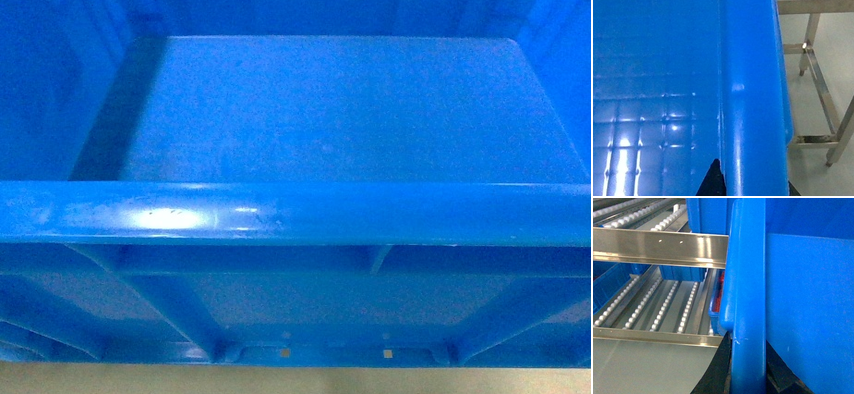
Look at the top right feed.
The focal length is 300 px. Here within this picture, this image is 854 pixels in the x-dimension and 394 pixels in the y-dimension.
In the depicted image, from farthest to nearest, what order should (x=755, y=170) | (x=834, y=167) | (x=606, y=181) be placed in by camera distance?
(x=834, y=167), (x=606, y=181), (x=755, y=170)

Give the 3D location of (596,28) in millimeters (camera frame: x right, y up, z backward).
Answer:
(-120, 65, -277)

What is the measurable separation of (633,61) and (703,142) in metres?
0.100

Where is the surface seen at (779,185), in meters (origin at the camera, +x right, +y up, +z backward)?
(0.014, -0.022, -0.073)

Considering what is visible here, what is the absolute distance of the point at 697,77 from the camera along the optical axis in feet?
0.837

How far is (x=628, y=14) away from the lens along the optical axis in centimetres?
28.3

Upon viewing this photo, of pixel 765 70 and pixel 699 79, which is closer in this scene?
pixel 765 70

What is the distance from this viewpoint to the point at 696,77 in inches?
10.05

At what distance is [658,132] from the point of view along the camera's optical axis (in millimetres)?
239

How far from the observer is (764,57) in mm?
83

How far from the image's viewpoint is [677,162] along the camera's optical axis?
228mm

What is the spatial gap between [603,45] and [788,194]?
0.806 ft

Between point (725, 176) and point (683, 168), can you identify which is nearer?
point (725, 176)

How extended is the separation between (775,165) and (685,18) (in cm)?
22.8

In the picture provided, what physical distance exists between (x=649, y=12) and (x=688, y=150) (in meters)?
0.140

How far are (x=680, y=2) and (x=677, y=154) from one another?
14.8 cm

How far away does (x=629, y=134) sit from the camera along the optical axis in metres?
0.238

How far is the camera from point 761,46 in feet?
0.277

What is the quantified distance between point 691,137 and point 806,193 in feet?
3.595

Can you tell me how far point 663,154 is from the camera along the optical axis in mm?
231

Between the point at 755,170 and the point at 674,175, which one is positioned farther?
the point at 674,175

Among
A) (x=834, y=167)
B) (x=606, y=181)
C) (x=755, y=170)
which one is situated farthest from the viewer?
(x=834, y=167)

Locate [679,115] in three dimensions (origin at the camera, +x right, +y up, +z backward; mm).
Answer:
(-36, -14, -244)
